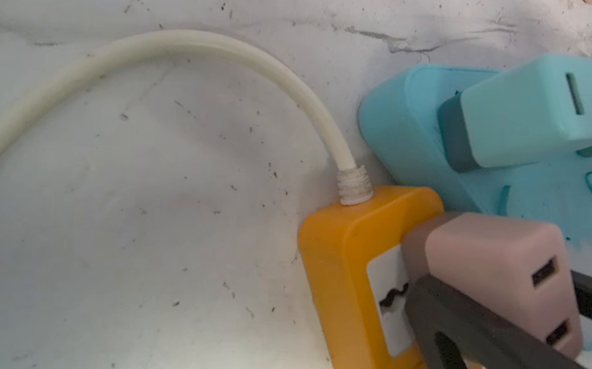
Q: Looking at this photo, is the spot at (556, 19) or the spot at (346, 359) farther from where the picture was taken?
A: spot at (556, 19)
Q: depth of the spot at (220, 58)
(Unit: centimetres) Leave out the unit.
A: 15.4
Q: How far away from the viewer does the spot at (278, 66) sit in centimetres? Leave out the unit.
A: 15.6
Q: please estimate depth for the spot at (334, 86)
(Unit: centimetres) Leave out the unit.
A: 17.5
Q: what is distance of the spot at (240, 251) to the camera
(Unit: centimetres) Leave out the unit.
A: 15.9
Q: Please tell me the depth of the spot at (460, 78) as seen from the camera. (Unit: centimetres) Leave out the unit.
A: 16.3
